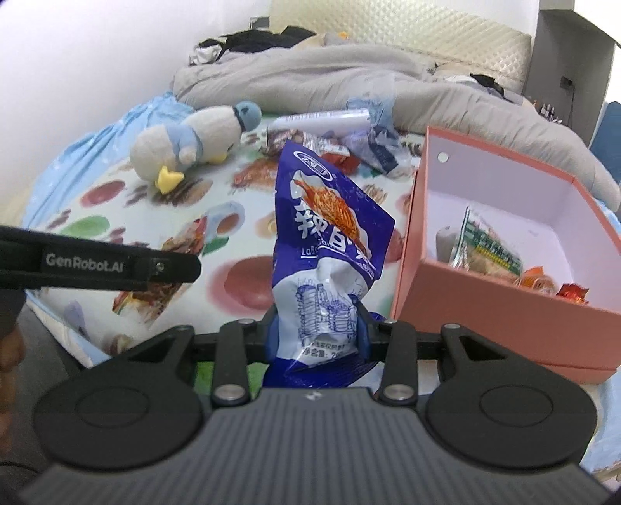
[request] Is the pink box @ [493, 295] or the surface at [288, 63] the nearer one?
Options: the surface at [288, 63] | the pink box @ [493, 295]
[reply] the pink box @ [493, 295]
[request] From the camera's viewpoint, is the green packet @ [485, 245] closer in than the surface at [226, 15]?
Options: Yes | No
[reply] Yes
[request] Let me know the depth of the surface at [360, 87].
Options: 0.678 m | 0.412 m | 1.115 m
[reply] 0.678 m
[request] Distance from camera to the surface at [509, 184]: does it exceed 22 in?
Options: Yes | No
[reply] No
